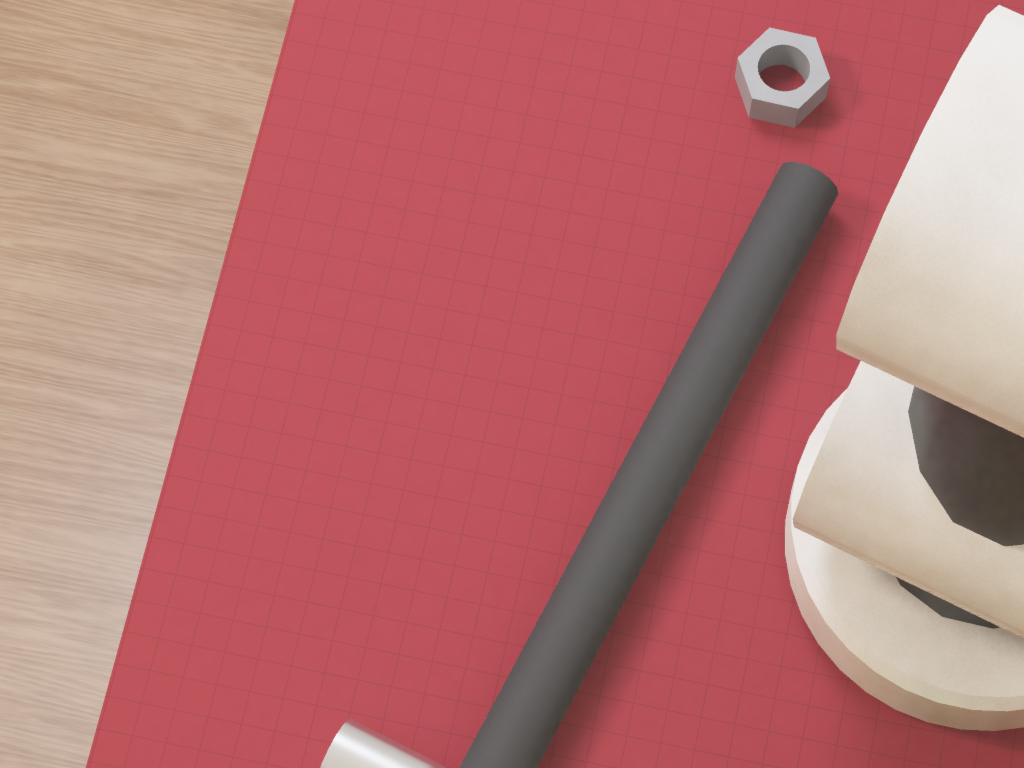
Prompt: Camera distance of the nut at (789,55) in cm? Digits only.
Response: 118.5

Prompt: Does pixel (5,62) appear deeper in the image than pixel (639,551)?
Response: Yes.

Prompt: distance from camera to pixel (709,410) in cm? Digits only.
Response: 111.5

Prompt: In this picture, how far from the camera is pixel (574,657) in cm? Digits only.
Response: 107.9

